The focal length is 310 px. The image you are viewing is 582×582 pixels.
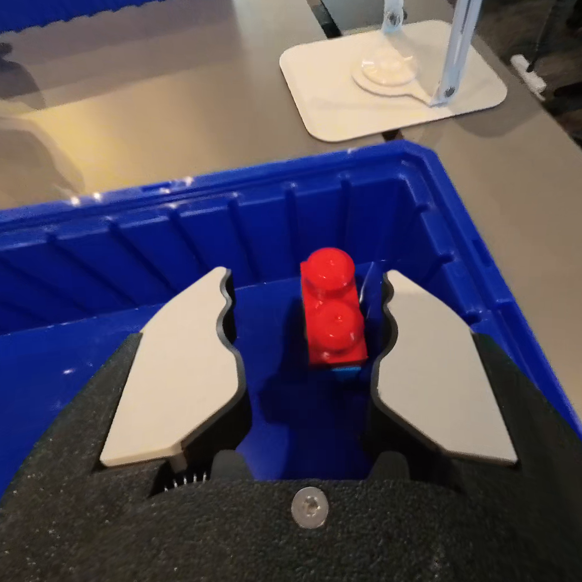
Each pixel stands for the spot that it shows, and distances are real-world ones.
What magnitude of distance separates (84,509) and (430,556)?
0.180 ft

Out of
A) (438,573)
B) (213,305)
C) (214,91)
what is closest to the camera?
(438,573)

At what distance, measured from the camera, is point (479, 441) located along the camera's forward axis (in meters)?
0.059

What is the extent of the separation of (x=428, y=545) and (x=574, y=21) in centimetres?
262.8

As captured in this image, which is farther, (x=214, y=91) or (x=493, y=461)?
(x=214, y=91)

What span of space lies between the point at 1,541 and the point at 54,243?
0.159 metres

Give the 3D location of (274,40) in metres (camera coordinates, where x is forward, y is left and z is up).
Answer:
(0.398, 0.019, 0.317)

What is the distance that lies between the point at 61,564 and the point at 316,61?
0.451 meters

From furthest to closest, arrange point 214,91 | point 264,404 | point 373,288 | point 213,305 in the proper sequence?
point 214,91, point 373,288, point 264,404, point 213,305

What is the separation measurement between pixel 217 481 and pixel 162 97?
0.419 metres

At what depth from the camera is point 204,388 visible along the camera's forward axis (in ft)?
0.242

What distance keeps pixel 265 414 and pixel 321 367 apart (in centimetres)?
6.6

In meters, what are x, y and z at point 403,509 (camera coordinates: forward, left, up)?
(0.047, -0.018, -0.034)

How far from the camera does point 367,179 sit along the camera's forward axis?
17.2 cm

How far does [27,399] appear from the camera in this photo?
0.228 metres

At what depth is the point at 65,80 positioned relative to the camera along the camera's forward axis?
1.273 ft

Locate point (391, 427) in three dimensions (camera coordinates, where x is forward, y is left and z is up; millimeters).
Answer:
(67, -22, -30)

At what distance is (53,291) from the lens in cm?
21.0

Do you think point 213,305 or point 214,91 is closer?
point 213,305

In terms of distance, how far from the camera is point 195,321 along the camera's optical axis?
0.313 feet

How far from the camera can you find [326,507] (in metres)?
0.049

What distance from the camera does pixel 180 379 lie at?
77mm
